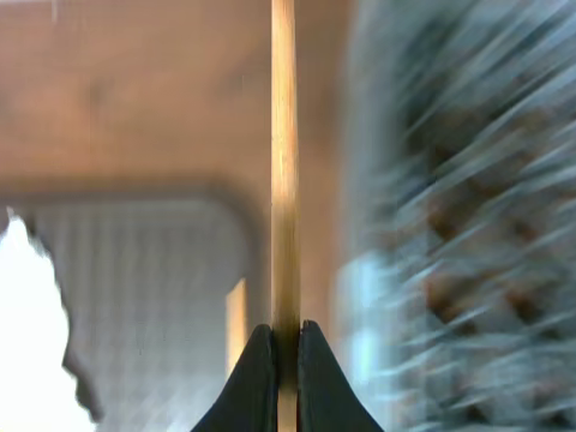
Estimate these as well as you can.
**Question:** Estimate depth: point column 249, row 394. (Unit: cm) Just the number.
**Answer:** 6.1

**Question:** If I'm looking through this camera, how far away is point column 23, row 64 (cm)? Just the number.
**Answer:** 28.2

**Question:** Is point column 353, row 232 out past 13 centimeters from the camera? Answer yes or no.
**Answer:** yes

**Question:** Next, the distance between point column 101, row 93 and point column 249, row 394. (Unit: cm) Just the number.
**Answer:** 28.0

